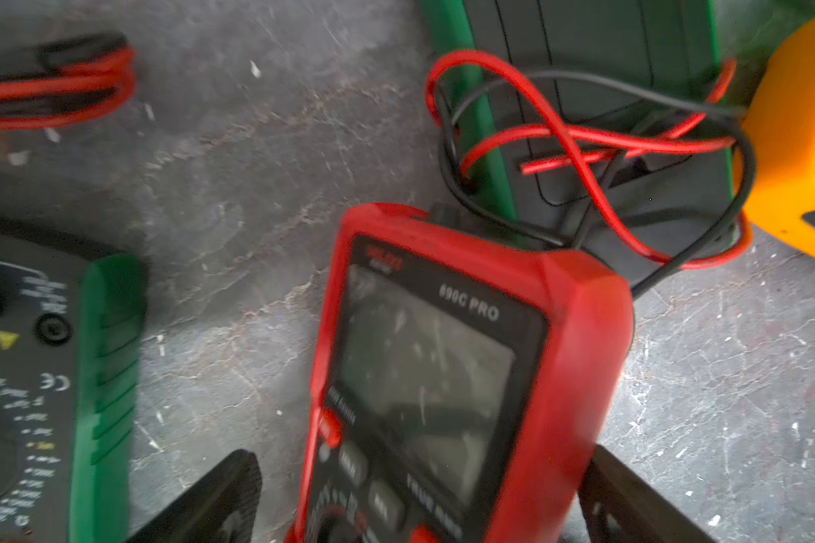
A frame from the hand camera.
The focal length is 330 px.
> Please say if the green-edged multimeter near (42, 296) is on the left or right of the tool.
left
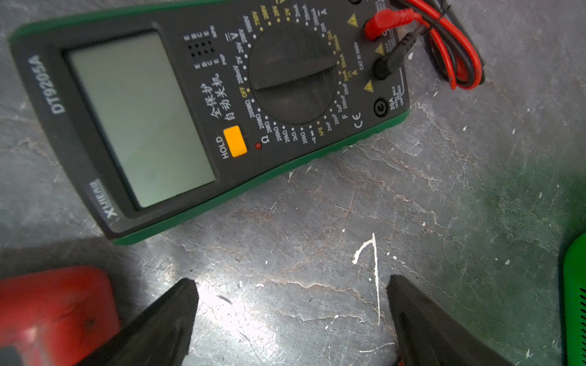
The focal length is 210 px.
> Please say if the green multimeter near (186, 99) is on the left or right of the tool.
left
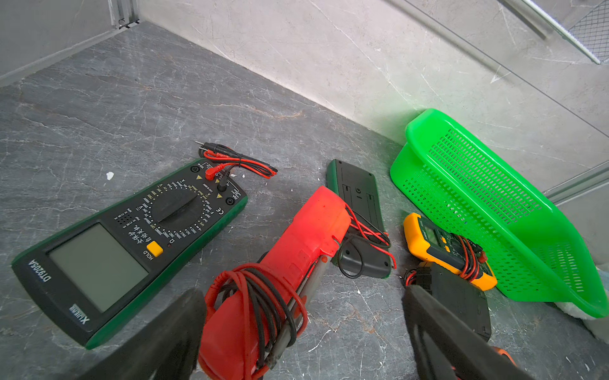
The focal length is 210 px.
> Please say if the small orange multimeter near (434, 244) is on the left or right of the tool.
right
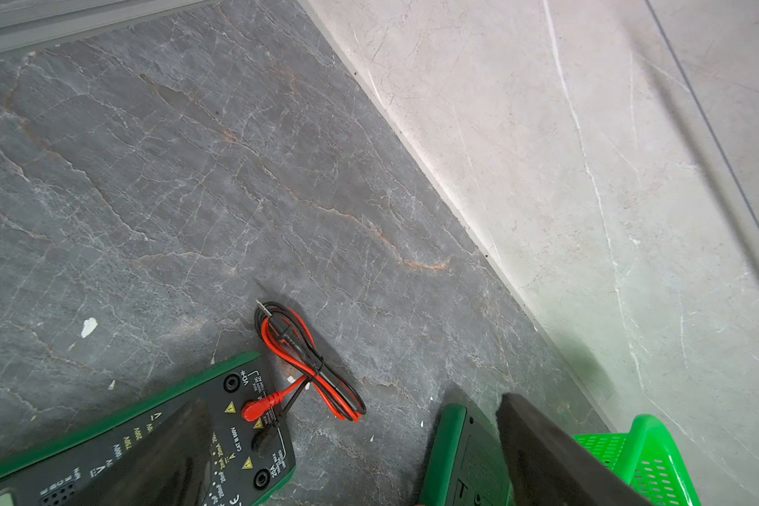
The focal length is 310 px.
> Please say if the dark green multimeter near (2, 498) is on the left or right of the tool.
left
